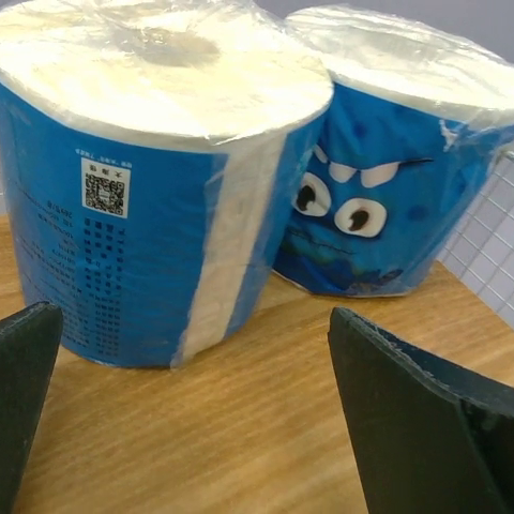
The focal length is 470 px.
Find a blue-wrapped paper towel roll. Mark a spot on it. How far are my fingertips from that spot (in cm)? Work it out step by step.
Where the fingertips would meet: at (192, 315), depth ≈ 14.9 cm
Blue-wrapped paper towel roll: at (162, 96), depth ≈ 11.8 cm
Forward = object depth - fingertip depth = 11.8 - 14.9 = -3.1 cm
Right of the fingertips ≈ -0.7 cm
Down from the fingertips ≈ -5.9 cm
Distance = √(forward² + right² + down²) = √((-3.1)² + (-0.7)² + (-5.9)²) = 6.7 cm
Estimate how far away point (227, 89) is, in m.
0.13
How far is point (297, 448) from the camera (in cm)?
16.6
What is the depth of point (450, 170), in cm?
17.4
